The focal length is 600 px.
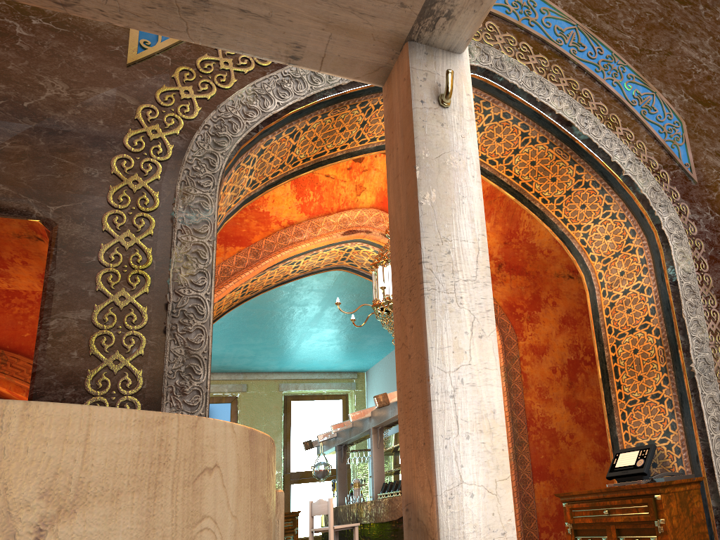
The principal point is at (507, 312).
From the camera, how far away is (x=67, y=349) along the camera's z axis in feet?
9.80

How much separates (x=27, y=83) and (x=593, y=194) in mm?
4178

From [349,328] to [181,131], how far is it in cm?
797

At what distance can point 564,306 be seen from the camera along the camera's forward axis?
28.7 feet

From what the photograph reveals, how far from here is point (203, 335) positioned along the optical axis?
10.5 ft

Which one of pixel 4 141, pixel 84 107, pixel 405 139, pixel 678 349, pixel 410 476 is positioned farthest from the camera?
pixel 678 349

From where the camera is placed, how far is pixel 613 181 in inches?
213

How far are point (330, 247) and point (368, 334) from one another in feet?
15.1

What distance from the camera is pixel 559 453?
7930 millimetres

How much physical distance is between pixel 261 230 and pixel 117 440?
7.05m

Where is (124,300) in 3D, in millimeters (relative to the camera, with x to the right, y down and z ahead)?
(-2016, -65, 3173)

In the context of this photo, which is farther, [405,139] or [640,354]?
[640,354]

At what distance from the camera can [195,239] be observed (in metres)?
3.33

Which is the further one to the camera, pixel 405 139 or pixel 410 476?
pixel 405 139

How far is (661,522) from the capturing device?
4569 millimetres

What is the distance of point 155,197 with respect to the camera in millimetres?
3392

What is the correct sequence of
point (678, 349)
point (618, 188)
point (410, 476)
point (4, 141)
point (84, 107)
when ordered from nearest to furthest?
1. point (410, 476)
2. point (4, 141)
3. point (84, 107)
4. point (678, 349)
5. point (618, 188)

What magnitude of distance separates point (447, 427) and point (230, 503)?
3.34 feet

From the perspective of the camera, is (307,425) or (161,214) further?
(307,425)

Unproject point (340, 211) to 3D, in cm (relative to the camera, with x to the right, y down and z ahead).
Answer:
(-203, -124, 733)

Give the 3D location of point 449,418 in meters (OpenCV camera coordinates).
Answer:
(-0.14, 0.27, 1.55)

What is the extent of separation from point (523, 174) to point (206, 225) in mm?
3179

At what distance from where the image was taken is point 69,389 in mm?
2940
